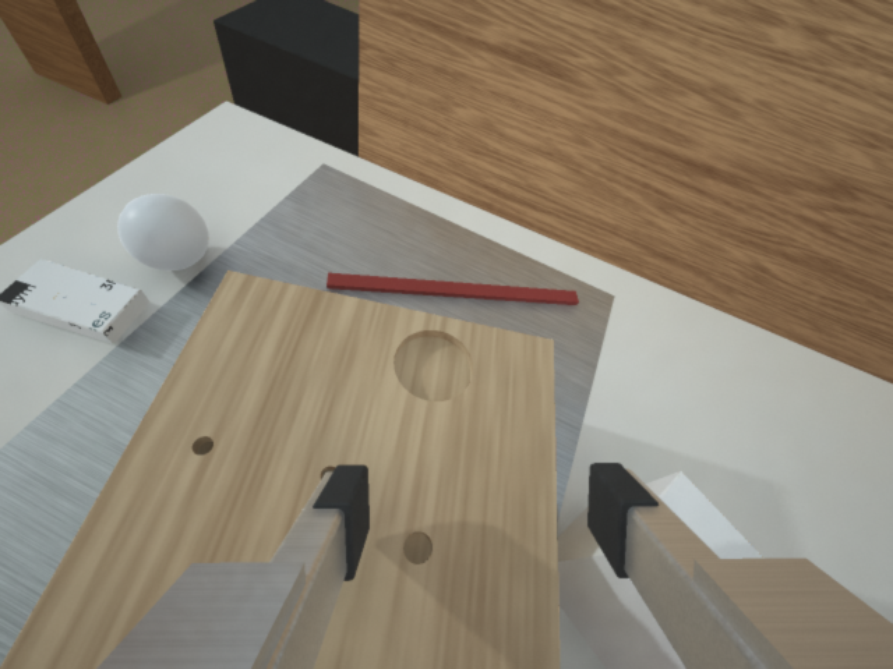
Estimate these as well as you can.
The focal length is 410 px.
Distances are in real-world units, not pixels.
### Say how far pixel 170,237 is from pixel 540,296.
9 in

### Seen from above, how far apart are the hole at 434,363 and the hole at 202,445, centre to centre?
3 in

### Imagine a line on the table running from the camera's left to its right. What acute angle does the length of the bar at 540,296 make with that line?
3°

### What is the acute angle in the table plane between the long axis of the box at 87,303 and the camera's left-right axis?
14°

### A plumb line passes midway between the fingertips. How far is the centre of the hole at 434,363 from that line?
2 in

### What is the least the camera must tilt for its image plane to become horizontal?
34°

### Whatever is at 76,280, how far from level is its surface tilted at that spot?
0°

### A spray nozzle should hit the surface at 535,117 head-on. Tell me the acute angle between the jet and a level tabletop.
0°

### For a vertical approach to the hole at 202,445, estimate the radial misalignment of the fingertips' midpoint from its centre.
4 in

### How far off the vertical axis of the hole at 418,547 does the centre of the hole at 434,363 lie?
3 in

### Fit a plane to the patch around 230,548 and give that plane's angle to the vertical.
90°

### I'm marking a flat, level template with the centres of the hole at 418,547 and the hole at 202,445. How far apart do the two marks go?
3 in

